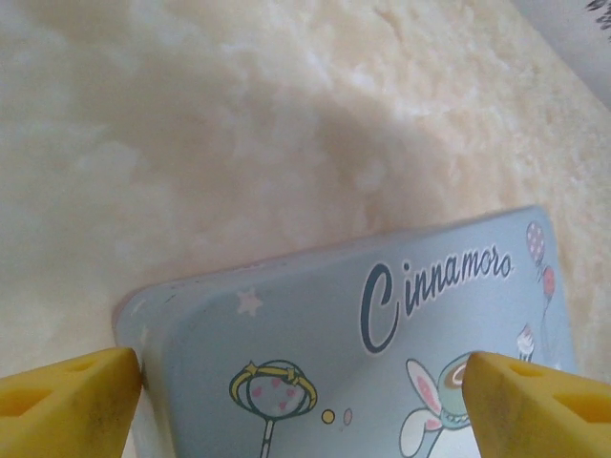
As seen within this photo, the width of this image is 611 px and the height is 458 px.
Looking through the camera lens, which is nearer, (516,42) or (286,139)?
(286,139)

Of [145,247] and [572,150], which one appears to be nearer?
[145,247]

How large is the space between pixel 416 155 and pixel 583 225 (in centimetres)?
27.3

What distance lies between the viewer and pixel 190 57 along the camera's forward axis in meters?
0.16

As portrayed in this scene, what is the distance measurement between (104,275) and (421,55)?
0.773 feet

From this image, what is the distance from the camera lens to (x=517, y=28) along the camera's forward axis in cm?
34.2

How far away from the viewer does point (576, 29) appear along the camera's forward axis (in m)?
0.38

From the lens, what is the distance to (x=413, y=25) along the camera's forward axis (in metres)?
0.25

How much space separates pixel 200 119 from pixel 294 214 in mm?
60

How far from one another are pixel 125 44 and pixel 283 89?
0.235ft

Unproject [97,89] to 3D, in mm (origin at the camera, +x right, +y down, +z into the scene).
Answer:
(-74, -52, 136)

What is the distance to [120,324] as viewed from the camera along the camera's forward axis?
13.0 cm

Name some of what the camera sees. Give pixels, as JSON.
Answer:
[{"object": "pale-blue cartoon tin", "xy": [430, 316]}]

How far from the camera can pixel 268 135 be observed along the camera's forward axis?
0.579 feet

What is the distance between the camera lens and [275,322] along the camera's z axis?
0.09 meters

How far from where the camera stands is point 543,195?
34.0 cm

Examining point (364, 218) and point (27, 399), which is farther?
point (364, 218)

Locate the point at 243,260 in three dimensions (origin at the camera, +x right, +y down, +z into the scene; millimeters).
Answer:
(-24, 12, 163)
